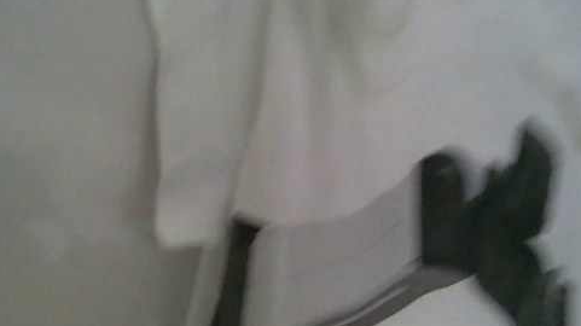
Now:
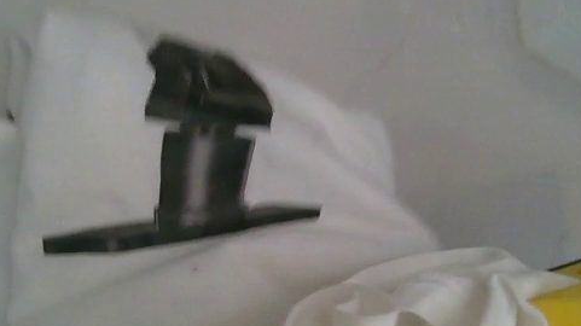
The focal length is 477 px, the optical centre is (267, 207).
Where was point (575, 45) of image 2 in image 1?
out of view
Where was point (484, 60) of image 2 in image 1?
out of view
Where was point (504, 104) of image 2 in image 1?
out of view
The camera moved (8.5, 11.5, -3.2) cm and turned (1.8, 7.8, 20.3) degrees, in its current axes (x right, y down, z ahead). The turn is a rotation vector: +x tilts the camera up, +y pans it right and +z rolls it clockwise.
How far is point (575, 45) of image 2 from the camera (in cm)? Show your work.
Same point in image 1: out of view, so can't triangulate
Depth ~ 44.1 cm
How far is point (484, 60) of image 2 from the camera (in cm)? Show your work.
Same point in image 1: out of view, so can't triangulate
Depth ~ 41.7 cm
